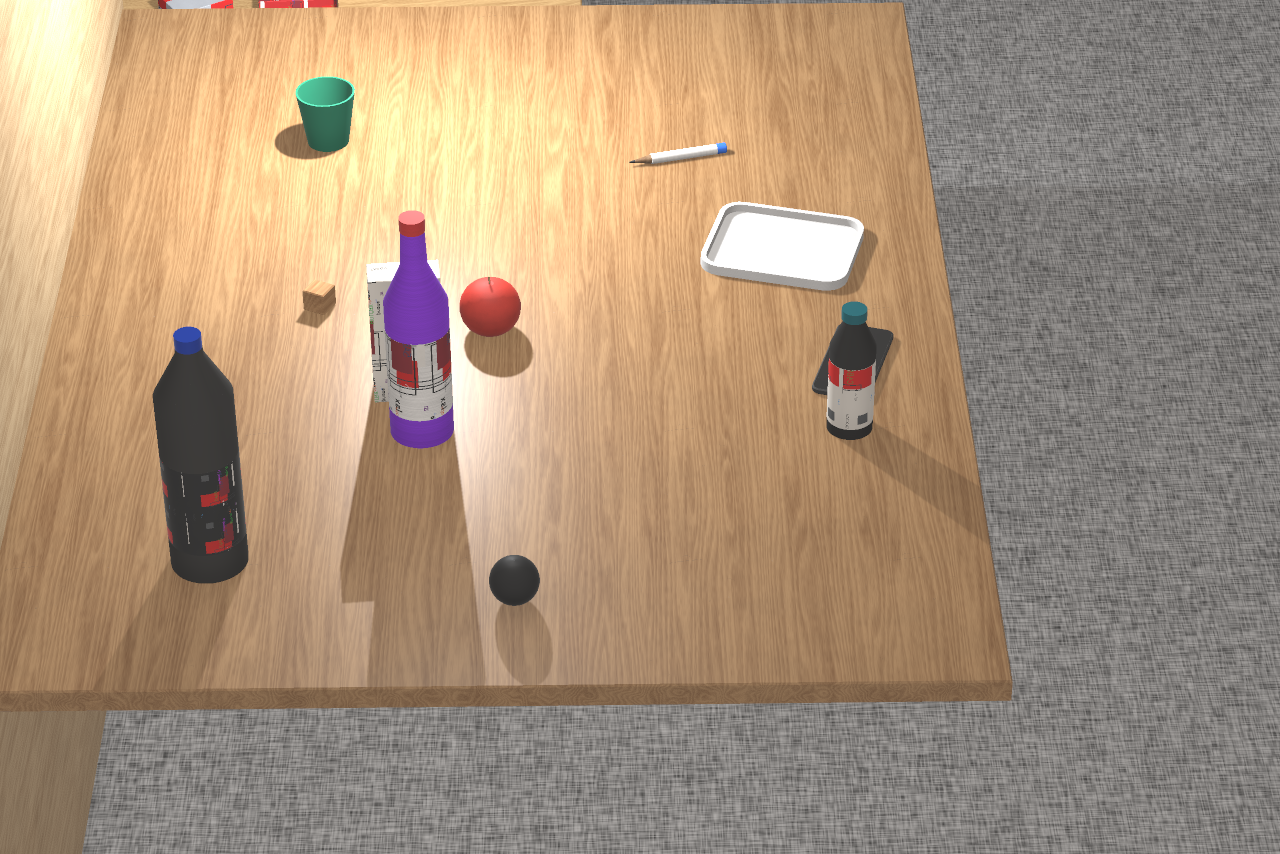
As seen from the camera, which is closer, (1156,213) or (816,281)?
(816,281)

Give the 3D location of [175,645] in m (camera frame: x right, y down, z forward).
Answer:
(-0.510, 0.240, 3.625)

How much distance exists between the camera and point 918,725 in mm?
4521

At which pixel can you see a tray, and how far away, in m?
(782, 246), 4.257 m

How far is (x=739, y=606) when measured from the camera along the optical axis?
3.677 meters

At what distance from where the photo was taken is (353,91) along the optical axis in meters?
4.425

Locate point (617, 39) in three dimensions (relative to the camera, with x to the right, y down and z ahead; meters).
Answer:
(-0.032, -0.551, 4.692)

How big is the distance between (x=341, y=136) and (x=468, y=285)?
45.7 cm

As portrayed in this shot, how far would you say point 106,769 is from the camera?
14.607 ft

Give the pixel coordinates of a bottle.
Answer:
(851, 375)

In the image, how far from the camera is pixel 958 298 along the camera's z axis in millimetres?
5355

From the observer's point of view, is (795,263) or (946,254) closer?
(795,263)

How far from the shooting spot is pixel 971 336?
5.268m

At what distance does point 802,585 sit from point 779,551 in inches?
2.58

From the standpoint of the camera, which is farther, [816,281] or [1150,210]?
[1150,210]

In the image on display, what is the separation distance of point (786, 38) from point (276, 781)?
127.0cm

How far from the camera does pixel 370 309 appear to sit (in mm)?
3907

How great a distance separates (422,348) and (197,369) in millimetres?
347

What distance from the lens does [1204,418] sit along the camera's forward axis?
509.0 cm
